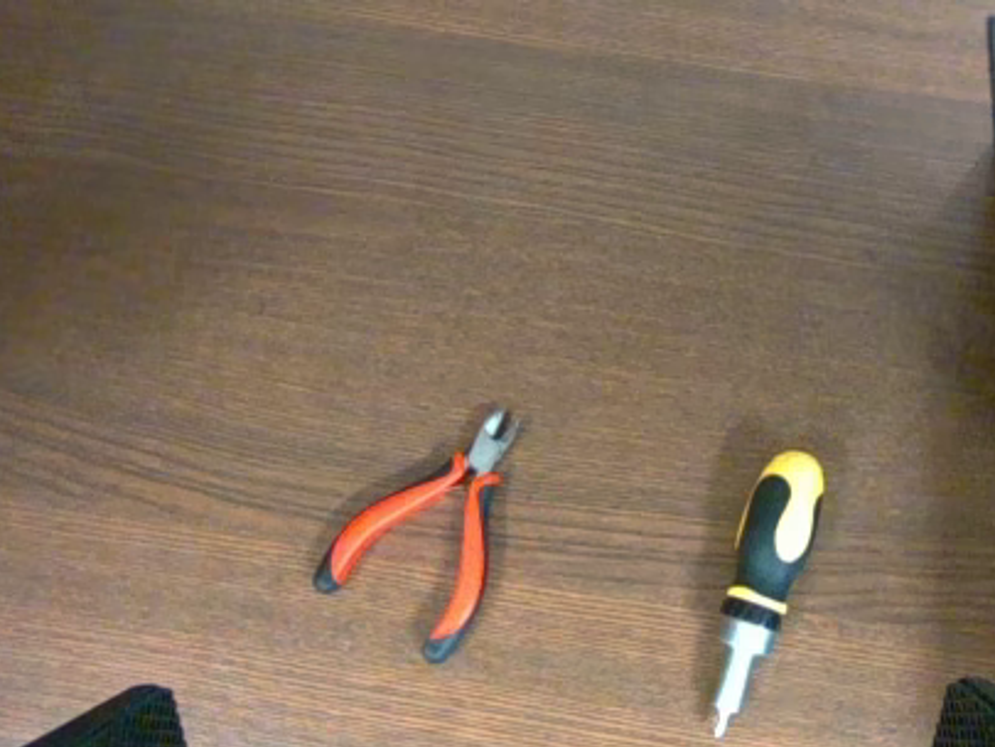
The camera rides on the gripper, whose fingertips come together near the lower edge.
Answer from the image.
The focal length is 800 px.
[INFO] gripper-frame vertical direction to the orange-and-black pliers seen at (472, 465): down
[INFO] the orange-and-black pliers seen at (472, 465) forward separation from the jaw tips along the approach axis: 24 cm
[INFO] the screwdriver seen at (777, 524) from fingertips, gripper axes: 9 cm to the right, then 10 cm down, then 20 cm forward
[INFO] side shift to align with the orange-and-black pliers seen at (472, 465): 4 cm to the left
